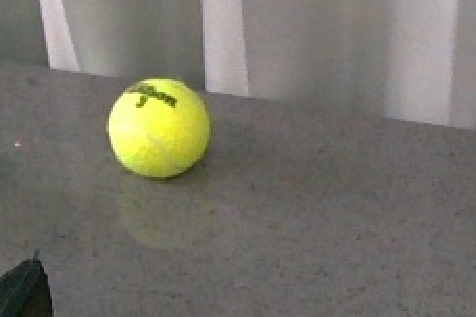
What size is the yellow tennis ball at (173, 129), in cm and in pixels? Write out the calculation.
Real span ≈ 7.0 cm
Opposite edges: (107, 129), (209, 129)
Span in pixels = 209 - 107 = 102 px
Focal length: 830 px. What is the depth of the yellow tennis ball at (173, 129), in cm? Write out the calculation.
Distance from the camera = focal length · real span / span in pixels = 830 · 7.0 / 102 = 57.0 cm
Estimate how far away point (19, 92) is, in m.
0.691
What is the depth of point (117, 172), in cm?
60.2
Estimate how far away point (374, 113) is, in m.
0.699
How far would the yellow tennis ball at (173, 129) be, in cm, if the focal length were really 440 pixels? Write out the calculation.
Distance from the camera = focal length · real span / span in pixels = 440 · 7.0 / 102 = 30.2 cm
